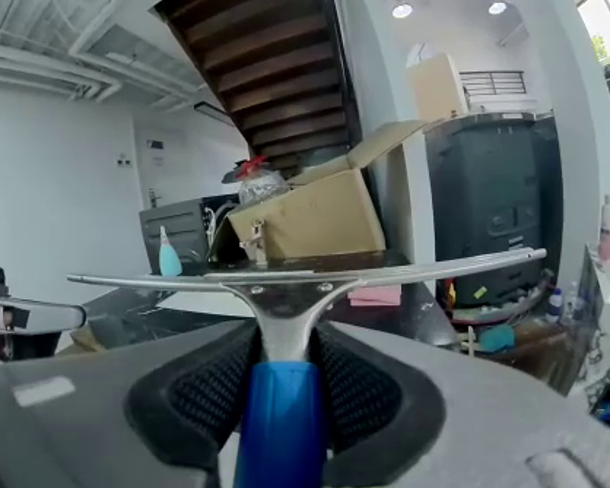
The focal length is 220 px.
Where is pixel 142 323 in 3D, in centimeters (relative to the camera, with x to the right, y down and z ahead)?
(-39.0, 20.5, 45.0)

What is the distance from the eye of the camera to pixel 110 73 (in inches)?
49.04

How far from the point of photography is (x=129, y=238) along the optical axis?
2028 millimetres

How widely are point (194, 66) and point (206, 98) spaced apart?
1204 mm

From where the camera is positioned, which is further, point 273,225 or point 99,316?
point 273,225

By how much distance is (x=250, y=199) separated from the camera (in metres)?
0.944

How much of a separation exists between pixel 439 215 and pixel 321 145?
71.90 inches

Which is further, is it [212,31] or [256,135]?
[256,135]

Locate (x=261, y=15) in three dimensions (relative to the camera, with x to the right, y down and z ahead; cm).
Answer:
(-28.9, -166.1, 109.8)

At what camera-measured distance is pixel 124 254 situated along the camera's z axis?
6.480 ft

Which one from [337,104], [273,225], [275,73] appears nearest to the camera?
[273,225]

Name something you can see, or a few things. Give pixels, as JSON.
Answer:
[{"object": "blade", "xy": [302, 276]}, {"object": "blue handle", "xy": [276, 449]}]

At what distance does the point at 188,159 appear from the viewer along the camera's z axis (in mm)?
2926

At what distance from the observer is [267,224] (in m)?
0.809

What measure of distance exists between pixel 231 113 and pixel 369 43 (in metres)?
1.558

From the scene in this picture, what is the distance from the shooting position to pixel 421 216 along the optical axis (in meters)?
0.885

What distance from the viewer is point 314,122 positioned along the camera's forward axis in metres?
2.177

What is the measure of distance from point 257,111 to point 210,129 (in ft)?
5.757
